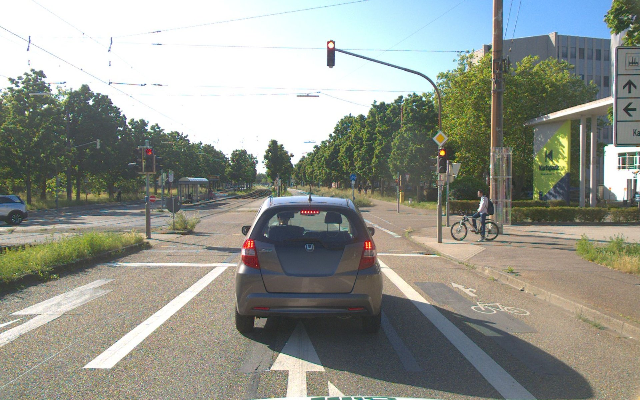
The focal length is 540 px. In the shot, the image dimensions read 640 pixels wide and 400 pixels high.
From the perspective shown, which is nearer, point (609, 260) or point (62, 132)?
point (609, 260)

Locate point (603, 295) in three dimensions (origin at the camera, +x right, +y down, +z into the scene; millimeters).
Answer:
(4228, 1430, 8174)

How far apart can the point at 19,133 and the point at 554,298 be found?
162ft

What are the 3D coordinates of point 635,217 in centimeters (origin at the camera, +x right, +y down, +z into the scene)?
(1886, 120, 3275)

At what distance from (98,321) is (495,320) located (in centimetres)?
496

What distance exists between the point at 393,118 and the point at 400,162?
13575mm

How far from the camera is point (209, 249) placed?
15421 mm

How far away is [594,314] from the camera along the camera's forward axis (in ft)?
24.0

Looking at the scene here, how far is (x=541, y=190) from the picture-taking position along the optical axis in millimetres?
51786

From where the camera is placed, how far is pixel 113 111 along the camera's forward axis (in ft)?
231

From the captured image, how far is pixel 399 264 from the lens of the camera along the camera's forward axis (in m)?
12.6

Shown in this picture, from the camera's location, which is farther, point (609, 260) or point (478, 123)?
point (478, 123)

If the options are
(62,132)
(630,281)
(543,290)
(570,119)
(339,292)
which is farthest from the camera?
(62,132)

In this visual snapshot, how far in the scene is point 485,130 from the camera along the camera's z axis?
55477mm

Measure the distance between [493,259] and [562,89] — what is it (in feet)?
138

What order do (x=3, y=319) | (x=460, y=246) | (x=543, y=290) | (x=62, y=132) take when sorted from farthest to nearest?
(x=62, y=132)
(x=460, y=246)
(x=543, y=290)
(x=3, y=319)

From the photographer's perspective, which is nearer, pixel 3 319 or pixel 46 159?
pixel 3 319

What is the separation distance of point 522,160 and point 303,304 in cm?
5373

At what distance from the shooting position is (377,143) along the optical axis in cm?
6727

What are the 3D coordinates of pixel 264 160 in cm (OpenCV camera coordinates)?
(-750, -427, 6700)

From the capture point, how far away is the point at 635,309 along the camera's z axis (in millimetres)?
7168

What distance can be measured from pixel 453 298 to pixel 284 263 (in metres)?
3.75

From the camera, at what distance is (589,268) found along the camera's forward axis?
1128 centimetres
